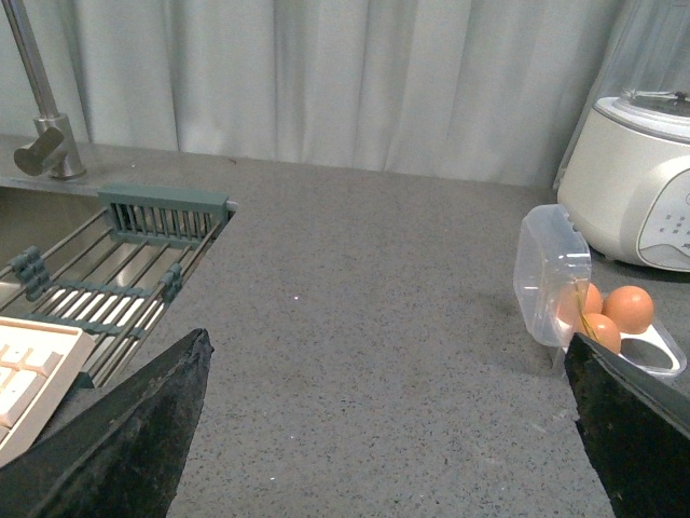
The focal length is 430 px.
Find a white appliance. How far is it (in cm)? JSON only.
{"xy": [623, 191], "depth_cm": 49.6}
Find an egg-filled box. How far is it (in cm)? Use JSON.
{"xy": [559, 307], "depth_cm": 32.1}
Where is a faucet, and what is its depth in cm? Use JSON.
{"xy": [54, 153], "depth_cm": 62.4}
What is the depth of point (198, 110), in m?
0.735
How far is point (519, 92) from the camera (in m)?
0.657
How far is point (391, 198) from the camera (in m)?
0.673
